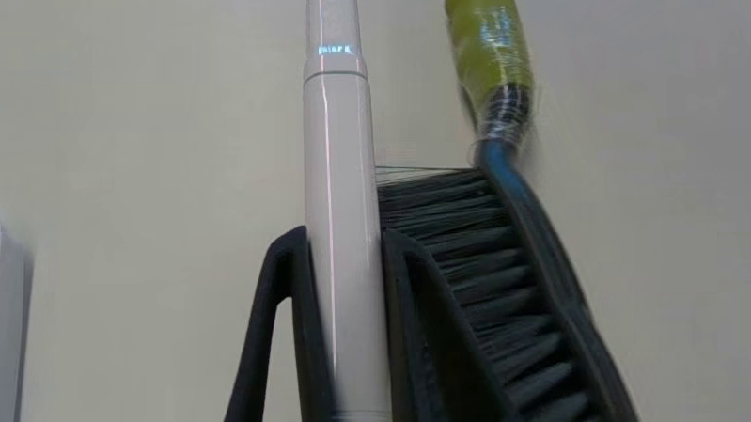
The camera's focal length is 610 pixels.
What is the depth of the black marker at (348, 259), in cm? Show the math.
Physical size ≈ 1.3 cm
Endpoints: (313, 262), (381, 258)
Size in the image = √((381 - 313)² + (262 - 258)²) = 68 px
Distance = focal length × physical size / size in the image = 610 × 1.3 / 68 = 11.7 cm
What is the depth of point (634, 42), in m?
0.259
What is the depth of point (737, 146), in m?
0.230
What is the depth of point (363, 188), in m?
0.127
